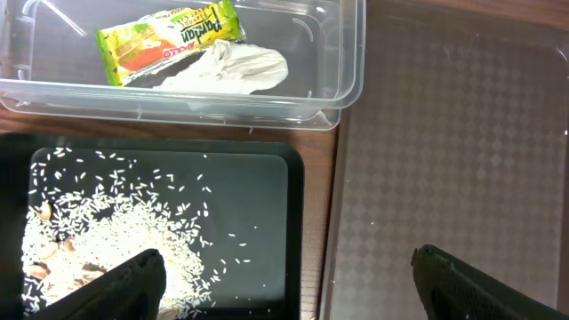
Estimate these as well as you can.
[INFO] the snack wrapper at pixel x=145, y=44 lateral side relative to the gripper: left
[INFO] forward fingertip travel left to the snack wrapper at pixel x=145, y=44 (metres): 0.221
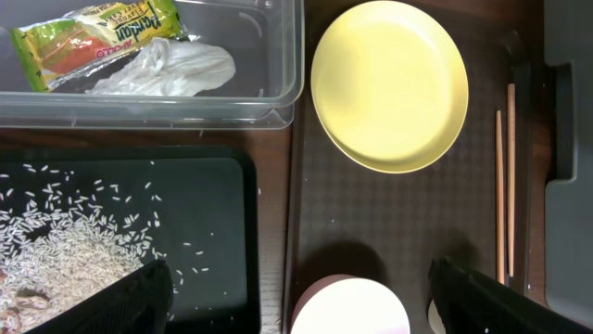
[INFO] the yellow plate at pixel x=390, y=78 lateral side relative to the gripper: right
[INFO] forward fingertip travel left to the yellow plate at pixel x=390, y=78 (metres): 0.279
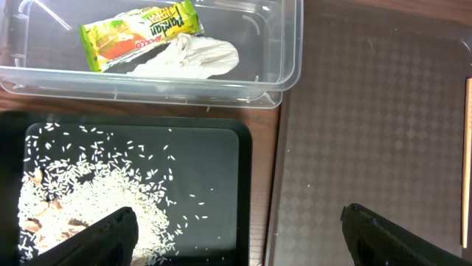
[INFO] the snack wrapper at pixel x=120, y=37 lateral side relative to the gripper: left
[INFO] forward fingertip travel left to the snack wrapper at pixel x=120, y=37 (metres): 0.221
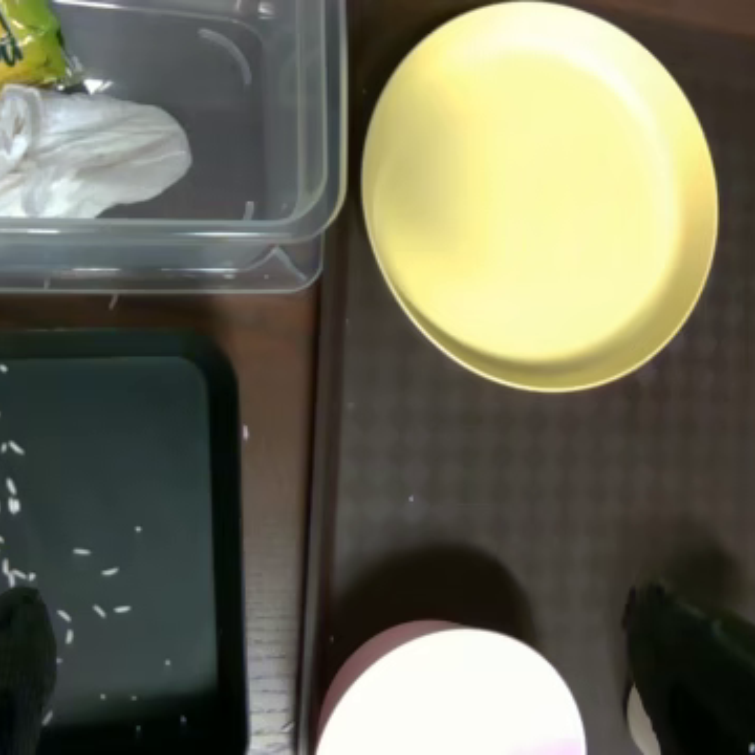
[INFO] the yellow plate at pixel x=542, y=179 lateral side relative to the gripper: right
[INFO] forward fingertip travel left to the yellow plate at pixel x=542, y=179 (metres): 0.278
